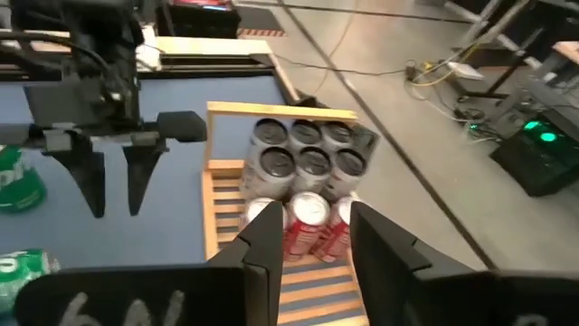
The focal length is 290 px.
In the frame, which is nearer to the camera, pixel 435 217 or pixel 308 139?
pixel 308 139

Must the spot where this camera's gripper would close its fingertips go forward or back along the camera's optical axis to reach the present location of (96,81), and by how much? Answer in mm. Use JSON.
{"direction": "forward", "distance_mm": 131}

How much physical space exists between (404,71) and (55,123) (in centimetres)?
292.0

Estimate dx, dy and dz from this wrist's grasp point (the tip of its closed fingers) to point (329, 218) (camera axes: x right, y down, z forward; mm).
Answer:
(45, 60, 323)

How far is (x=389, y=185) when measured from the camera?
69.60 inches

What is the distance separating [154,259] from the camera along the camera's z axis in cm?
43.6

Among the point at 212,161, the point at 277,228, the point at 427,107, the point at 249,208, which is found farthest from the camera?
the point at 427,107

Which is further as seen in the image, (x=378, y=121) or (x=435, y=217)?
(x=378, y=121)

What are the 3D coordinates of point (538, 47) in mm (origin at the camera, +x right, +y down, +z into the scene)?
(2245, -1067, 2645)

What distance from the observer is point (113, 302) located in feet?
0.123

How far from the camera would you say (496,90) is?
2.717 m

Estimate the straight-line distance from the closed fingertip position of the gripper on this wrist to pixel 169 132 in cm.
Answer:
23.3

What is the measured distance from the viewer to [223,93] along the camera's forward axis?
2.259 feet

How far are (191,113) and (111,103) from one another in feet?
0.230

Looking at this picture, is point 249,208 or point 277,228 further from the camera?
point 249,208

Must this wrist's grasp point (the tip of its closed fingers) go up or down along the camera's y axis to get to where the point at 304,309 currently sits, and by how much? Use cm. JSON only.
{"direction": "down", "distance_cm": 20.2}

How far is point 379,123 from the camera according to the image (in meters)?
2.122

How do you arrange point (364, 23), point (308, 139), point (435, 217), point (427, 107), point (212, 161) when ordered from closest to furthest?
point (308, 139) < point (212, 161) < point (435, 217) < point (427, 107) < point (364, 23)

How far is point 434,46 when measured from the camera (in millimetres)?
3284

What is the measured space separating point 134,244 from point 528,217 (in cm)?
234.3

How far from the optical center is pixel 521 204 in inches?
78.55

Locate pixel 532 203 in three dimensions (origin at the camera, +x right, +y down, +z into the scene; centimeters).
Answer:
(167.5, 26.7, 202.5)

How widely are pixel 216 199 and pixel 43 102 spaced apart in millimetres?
314

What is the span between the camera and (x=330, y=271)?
496 millimetres

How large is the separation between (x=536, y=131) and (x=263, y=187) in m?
2.408

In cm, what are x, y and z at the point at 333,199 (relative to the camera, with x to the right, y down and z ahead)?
(6.6, 5.6, 47.2)

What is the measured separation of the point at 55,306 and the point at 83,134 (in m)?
0.291
